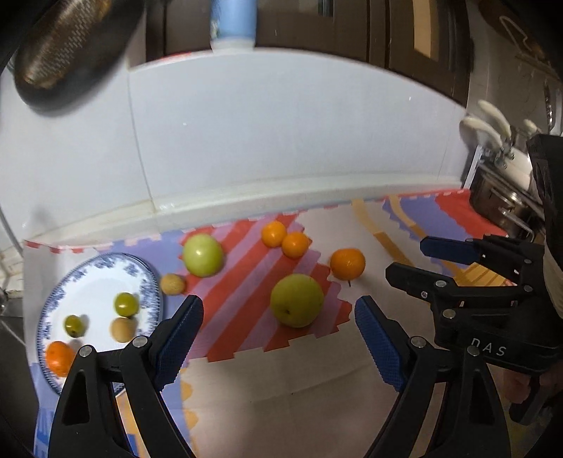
The surface at <113, 231> is at a depth of 25.7 centimetres.
Measured from the camera, the surface at <114, 110> is 17.0 centimetres away.
The actual distance between the surface at <114, 110> and the surface at <444, 306> is close to 35.8 centimetres.
